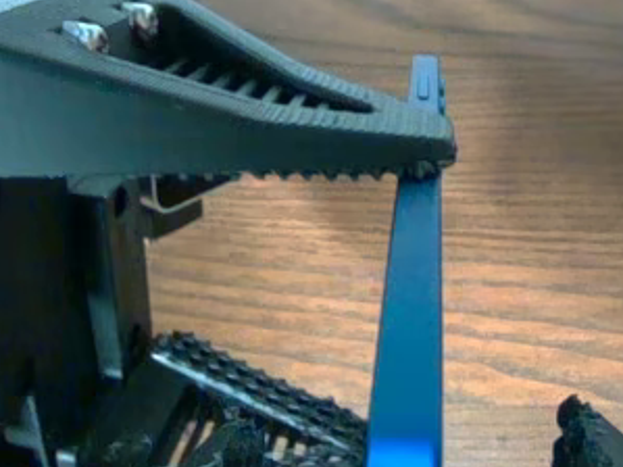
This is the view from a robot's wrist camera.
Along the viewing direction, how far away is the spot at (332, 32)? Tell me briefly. 42.0cm.
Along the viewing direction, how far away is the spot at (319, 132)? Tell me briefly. 11.0cm.
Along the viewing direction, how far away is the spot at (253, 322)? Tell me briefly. 37.6cm.
